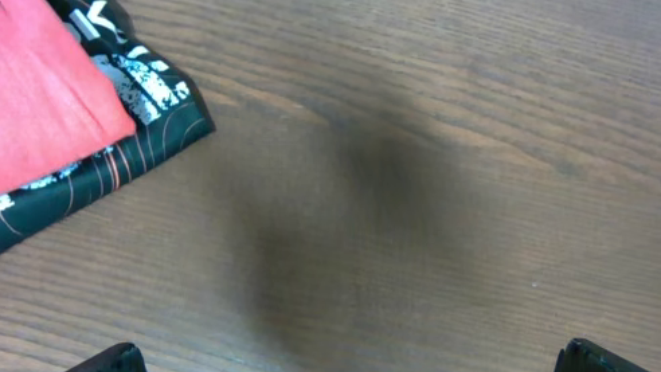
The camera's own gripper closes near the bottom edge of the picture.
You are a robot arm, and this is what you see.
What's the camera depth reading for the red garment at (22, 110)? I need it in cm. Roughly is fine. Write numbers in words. twenty-one centimetres
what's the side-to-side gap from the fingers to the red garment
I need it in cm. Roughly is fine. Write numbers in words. left: sixteen centimetres
